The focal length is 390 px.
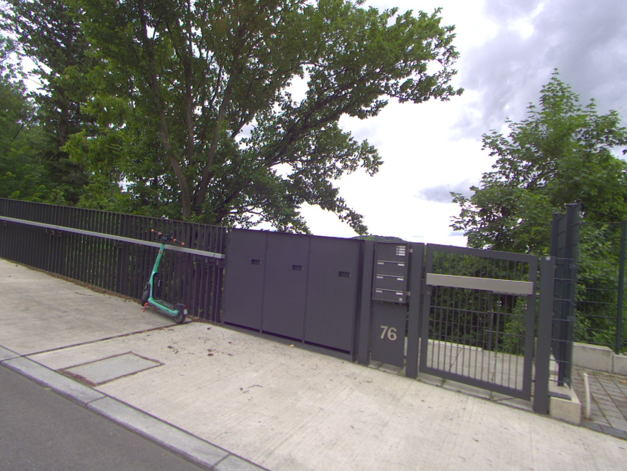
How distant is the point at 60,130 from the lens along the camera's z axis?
21.4 m

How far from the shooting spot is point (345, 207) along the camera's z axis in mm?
9222

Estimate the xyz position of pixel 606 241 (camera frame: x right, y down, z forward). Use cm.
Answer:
(591, 12, 786)

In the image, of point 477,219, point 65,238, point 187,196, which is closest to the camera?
point 187,196

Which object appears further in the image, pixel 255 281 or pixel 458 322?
pixel 458 322

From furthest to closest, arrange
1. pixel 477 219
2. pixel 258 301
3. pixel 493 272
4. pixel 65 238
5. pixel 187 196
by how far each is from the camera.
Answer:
1. pixel 477 219
2. pixel 493 272
3. pixel 65 238
4. pixel 187 196
5. pixel 258 301

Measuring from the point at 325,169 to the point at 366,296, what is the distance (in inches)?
261

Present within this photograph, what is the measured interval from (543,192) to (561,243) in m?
4.02

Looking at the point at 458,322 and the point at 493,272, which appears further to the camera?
the point at 458,322

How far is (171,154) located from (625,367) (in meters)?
7.86

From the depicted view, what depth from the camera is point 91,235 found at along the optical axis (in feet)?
23.3

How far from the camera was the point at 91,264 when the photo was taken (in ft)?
24.1

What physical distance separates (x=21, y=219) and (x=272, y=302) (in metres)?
6.79

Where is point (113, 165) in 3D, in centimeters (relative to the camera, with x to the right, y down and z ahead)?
(-495, -165, 953)

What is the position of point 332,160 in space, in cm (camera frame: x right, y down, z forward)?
(44, -170, 920)

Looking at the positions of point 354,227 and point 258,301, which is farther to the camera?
point 354,227

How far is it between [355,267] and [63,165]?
20616 mm

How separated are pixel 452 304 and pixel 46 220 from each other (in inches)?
370

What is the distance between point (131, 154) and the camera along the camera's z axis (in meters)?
8.65

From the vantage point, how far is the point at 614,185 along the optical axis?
27.6ft

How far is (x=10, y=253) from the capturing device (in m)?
8.65

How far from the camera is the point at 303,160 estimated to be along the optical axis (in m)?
8.66

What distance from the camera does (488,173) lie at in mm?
10107
